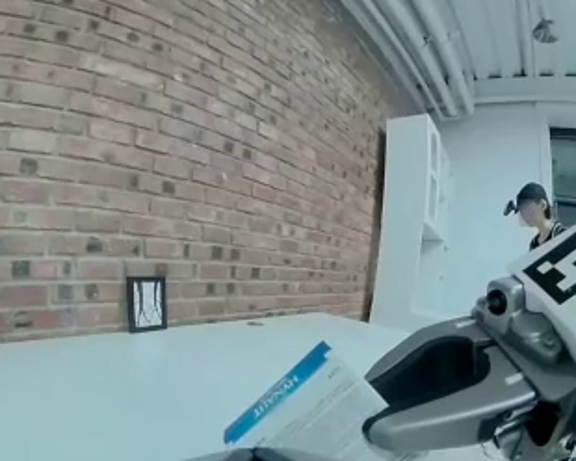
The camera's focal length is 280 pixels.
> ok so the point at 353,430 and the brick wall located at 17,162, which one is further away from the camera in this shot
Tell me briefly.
The farther one is the brick wall located at 17,162.
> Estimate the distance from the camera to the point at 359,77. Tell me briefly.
Roughly 66.8 inches.
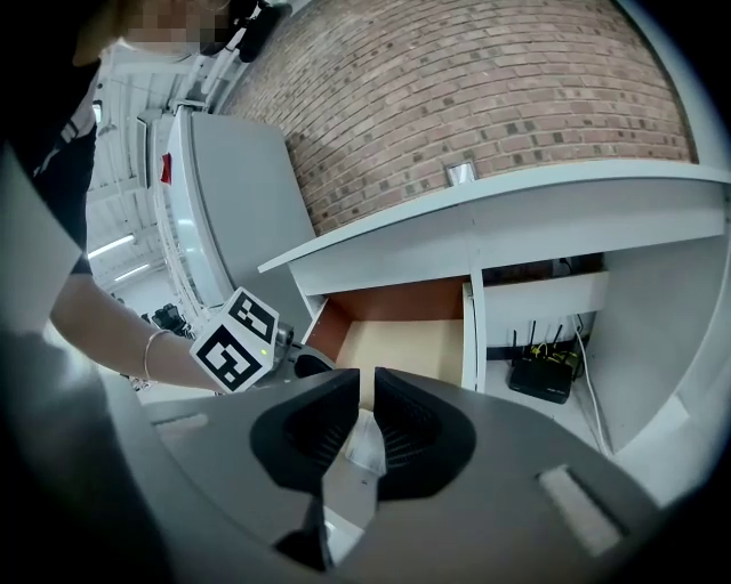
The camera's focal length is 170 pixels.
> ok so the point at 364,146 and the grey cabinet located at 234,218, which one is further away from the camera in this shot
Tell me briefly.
The farther one is the point at 364,146.
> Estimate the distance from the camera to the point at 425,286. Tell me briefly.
Roughly 10.5 inches.
